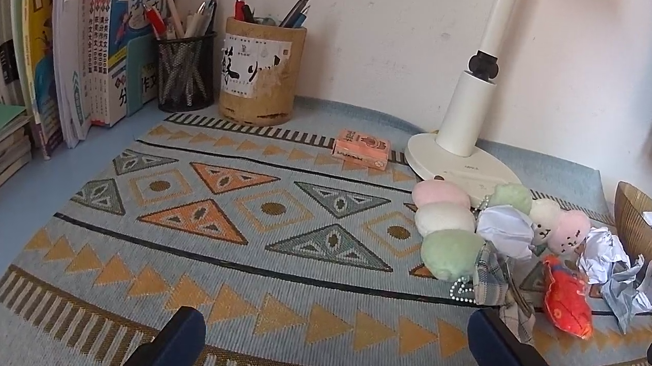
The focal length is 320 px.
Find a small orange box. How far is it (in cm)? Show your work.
Pixel: (361, 147)
Edges: (335, 140), (388, 156)
Size in pixels = sqrt((388 - 335)^2 + (156 - 140)^2) = 55 px
True size ≈ 5.6 cm
Depth = focal length * true size / size in pixels = 320 * 5.6 / 55 = 32.6 cm
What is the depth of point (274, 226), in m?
0.23
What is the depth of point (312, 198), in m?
0.26
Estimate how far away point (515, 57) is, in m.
0.35
